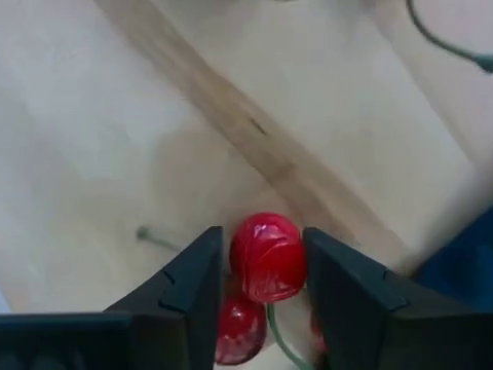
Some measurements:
Q1. Edge to edge, how wide is the red berry near <267, 251>, in inches? Answer in JSON.
A1. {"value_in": 0.9}

Q2. How far into the scene is the red berry near <267, 251>, counting from the camera, in inches? Answer in JSON.
A2. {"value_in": 3.8}

